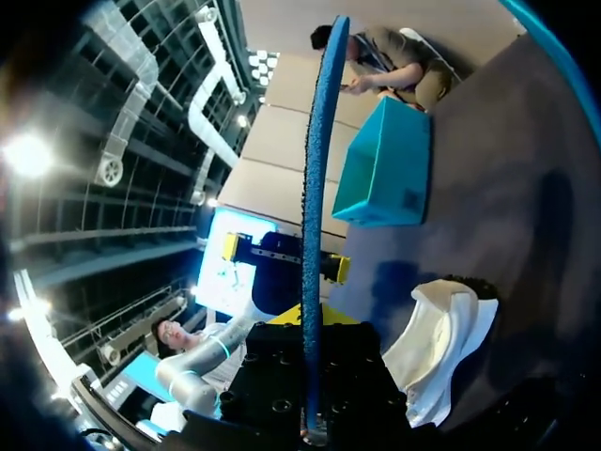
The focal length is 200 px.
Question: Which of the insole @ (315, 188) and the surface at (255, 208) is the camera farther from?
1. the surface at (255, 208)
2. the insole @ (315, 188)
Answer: 1. the surface at (255, 208)

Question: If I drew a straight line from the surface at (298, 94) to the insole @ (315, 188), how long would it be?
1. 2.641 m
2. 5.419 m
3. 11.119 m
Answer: 1. 2.641 m

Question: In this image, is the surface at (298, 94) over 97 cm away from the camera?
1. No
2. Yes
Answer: 2. Yes

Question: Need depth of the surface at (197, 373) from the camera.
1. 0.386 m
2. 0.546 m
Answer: 1. 0.386 m

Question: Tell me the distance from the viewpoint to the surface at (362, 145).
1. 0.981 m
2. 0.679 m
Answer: 2. 0.679 m

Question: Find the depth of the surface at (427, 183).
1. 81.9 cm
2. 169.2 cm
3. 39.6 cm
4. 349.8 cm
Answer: 3. 39.6 cm

